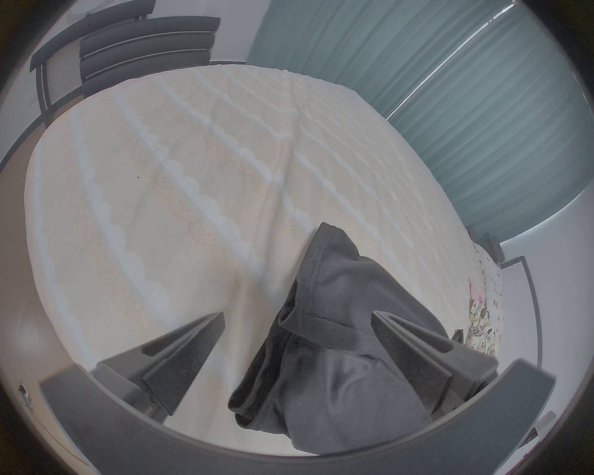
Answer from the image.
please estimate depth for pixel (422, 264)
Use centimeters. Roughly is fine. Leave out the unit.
27

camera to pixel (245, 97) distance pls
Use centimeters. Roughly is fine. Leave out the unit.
23

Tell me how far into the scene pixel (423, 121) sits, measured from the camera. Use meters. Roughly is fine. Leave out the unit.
0.90

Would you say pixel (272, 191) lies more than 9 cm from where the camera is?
yes

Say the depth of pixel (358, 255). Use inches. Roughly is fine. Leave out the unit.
7

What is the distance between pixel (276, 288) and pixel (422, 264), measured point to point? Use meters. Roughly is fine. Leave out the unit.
0.31

